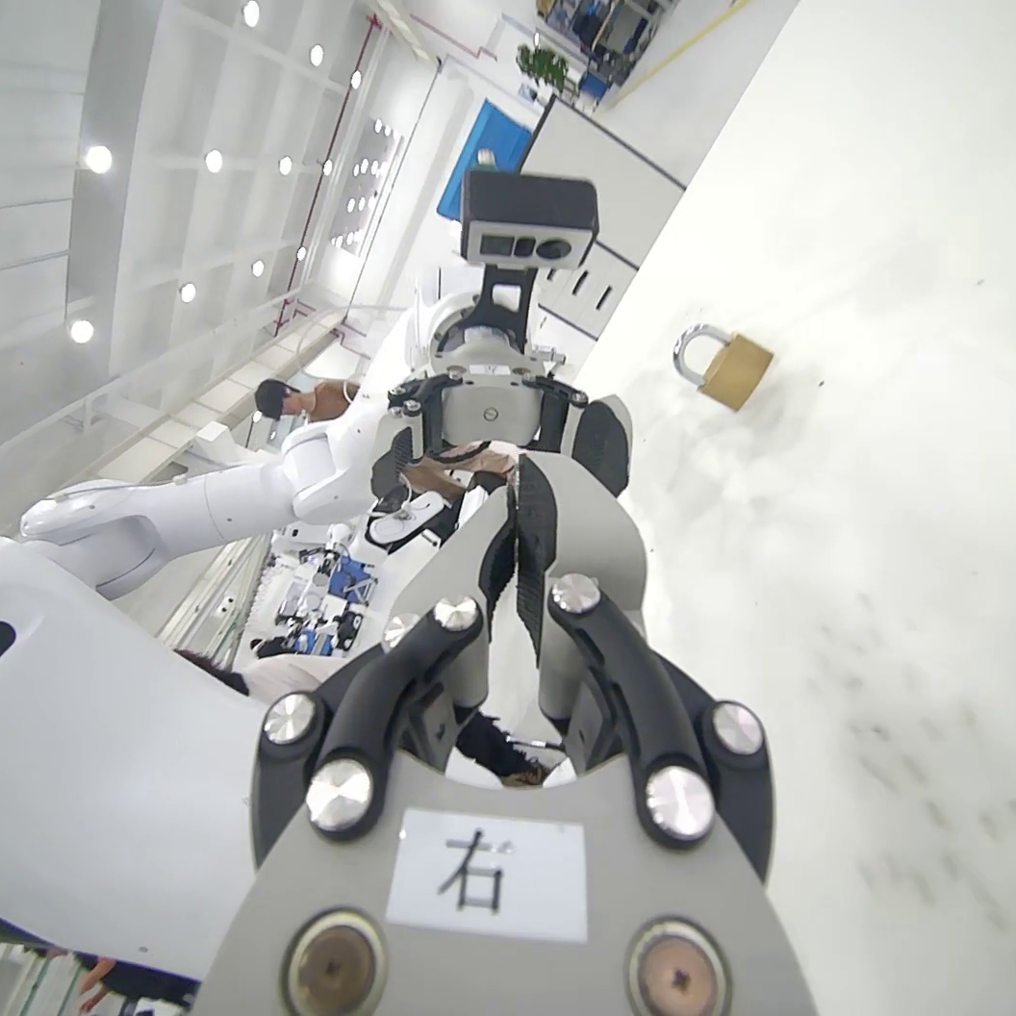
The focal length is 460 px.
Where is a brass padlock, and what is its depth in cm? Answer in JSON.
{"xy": [736, 371], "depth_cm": 29.8}
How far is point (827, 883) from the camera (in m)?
0.145
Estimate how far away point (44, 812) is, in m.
0.284
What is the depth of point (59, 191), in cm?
284.7
